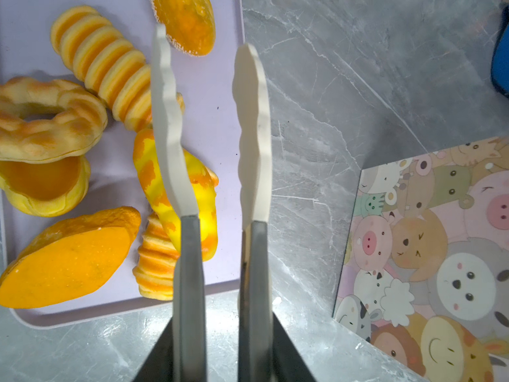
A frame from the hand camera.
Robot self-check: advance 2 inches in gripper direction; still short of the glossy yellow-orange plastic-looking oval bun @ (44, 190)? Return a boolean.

true

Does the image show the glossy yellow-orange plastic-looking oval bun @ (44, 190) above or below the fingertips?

above

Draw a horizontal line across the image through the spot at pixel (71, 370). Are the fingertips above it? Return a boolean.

true

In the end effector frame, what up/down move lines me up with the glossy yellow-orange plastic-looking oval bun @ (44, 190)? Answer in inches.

up: 0.5 inches

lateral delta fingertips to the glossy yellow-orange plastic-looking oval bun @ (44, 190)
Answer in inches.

left: 5.7 inches

